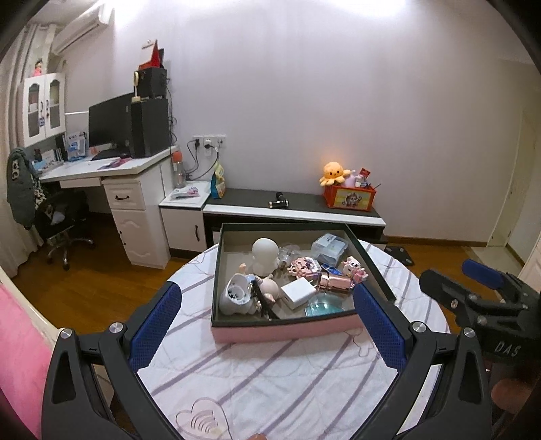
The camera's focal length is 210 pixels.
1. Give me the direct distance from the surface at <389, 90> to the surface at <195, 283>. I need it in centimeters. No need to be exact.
~165 cm
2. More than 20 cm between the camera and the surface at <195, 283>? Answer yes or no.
yes
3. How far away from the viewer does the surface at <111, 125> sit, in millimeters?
~1124 mm
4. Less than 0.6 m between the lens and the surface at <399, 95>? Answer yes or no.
no
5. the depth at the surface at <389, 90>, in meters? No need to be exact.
~1.08 m
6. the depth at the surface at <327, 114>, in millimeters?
~1238 mm
